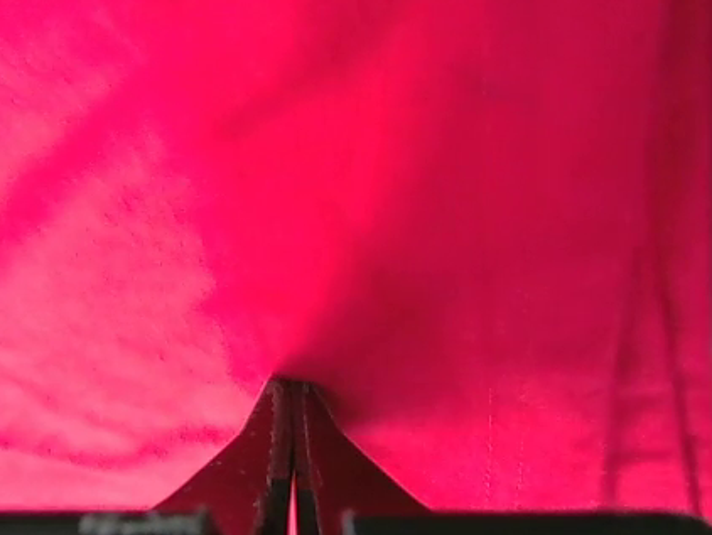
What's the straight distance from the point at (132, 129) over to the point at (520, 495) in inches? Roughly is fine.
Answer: 4 in.
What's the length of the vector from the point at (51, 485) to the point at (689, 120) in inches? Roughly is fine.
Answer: 9 in.
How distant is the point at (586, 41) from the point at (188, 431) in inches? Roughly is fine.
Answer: 5 in.
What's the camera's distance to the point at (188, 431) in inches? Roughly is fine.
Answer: 7 in.
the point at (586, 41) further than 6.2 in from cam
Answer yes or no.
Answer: No.
